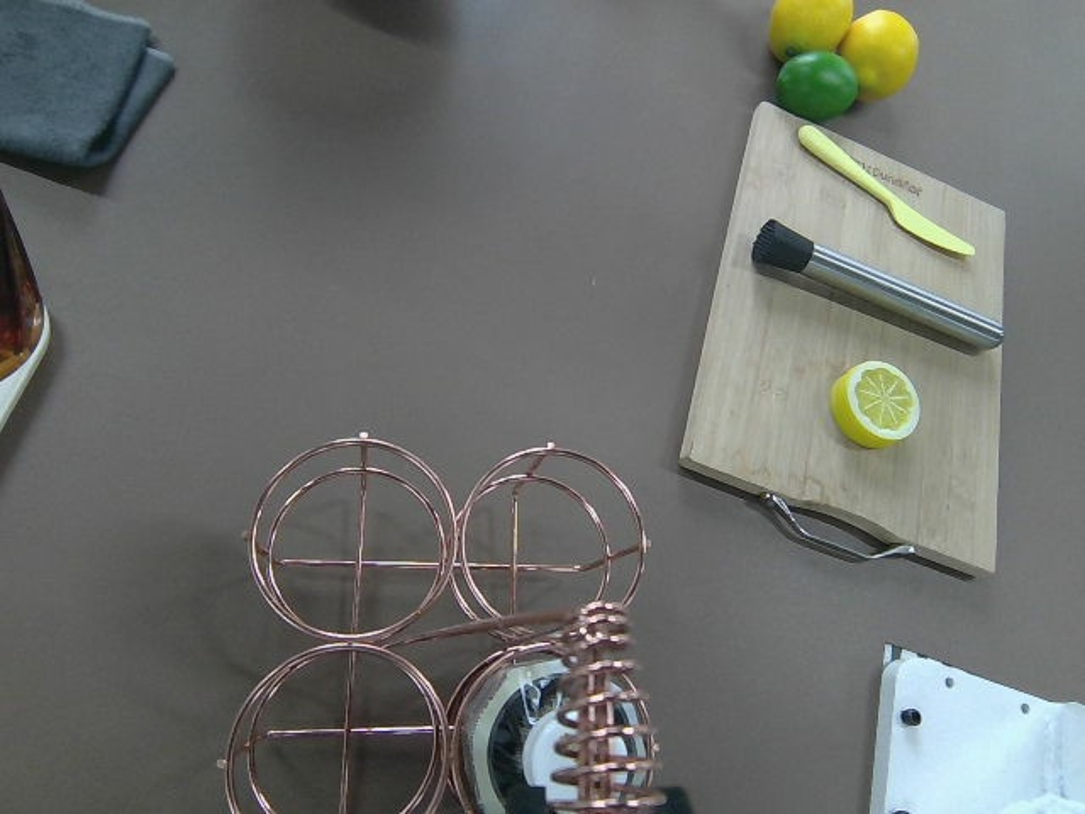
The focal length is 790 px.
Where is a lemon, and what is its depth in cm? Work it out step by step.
Location: (875, 399)
Edge pixels: (851, 368), (899, 440)
Apparent size = sqrt((899 - 851)**2 + (440 - 368)**2) = 87 px
Actual size ~ 5.9 cm
Distance from the camera = focal length * actual size / apparent size = 790 * 5.9 / 87 = 53.6 cm
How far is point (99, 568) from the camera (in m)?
0.416
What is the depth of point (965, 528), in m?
0.558
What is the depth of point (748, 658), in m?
0.496
